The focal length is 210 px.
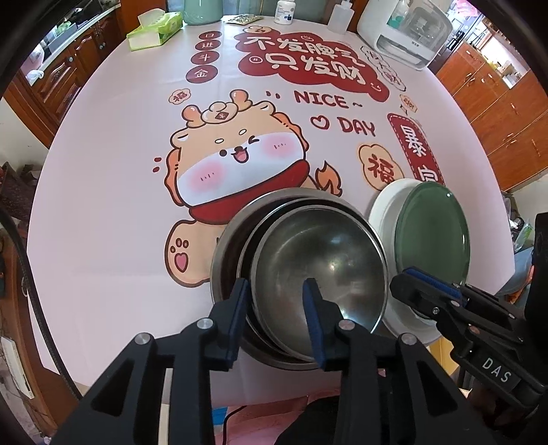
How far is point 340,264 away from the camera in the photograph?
0.533 feet

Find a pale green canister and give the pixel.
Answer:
(202, 10)

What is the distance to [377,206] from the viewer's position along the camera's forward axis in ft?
0.738

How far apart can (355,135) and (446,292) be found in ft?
0.833

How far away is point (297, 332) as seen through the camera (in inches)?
5.31

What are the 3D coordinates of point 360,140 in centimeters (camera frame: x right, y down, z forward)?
(13.1, -13.8, 27.5)

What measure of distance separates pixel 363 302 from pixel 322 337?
3.76 inches

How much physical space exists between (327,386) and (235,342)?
7.40 inches

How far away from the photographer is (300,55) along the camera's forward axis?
1.062 feet

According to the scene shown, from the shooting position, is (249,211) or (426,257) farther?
(426,257)

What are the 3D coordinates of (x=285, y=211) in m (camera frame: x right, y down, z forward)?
(0.009, -0.015, 0.156)

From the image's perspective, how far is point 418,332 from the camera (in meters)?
0.193

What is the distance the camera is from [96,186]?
20.0 centimetres

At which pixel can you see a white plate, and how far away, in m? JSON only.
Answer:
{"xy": [383, 212], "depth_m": 0.224}

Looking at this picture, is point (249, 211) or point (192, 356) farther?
point (249, 211)

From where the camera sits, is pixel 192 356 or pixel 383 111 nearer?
pixel 192 356

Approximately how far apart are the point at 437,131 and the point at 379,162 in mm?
277

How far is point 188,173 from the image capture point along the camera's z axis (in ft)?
0.728

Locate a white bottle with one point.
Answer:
(284, 12)

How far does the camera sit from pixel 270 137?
25.0 centimetres

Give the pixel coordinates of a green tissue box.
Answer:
(154, 29)

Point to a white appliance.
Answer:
(404,30)

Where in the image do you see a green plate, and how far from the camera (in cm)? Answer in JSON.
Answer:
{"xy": [431, 225], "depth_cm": 22.1}
